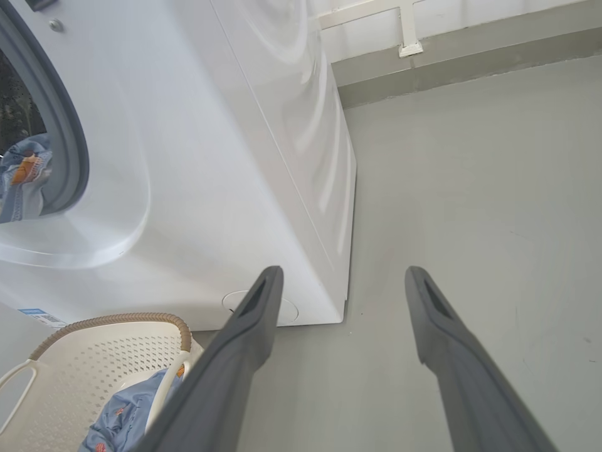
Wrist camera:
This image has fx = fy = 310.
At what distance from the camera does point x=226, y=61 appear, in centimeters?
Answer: ~23.9 centimeters
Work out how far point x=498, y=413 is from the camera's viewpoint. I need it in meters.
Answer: ~0.057 meters
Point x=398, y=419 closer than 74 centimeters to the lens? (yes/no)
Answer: yes
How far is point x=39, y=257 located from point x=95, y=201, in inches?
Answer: ~7.0 inches
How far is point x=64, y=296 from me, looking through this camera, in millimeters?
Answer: ~514 millimeters
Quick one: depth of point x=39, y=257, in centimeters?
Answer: ~45.0 centimeters
